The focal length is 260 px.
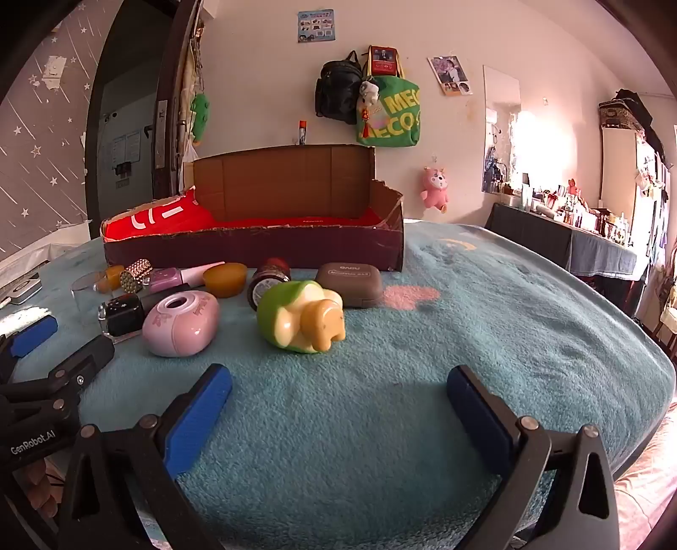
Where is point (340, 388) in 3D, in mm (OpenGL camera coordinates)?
(0, -42, -109)

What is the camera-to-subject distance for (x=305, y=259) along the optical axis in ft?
0.778

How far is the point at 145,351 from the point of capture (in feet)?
0.393

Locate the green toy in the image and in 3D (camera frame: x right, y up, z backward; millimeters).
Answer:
[303,315], at (-17, -11, -122)

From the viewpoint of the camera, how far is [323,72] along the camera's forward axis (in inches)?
35.81

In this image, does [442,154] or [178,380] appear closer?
[178,380]

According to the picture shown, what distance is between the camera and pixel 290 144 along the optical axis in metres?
1.206

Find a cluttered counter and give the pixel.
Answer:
[593,236]

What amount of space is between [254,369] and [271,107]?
1458 mm

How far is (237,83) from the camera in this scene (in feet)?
3.246

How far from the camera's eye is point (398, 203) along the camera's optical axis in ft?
0.677

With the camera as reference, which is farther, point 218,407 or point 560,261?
point 560,261

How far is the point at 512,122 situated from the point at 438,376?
197.5 centimetres

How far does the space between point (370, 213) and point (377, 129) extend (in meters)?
0.938

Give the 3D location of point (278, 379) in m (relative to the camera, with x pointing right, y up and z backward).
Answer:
(-0.028, -0.040, -0.113)

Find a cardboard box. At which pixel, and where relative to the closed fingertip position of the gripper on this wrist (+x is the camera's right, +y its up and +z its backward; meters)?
(254, 249), offset (-0.080, 0.077, -0.099)

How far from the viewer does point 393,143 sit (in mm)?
1124

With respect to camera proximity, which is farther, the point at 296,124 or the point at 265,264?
the point at 296,124

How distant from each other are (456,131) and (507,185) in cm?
47.3

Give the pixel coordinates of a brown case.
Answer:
(349, 283)

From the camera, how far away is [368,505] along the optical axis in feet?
0.196
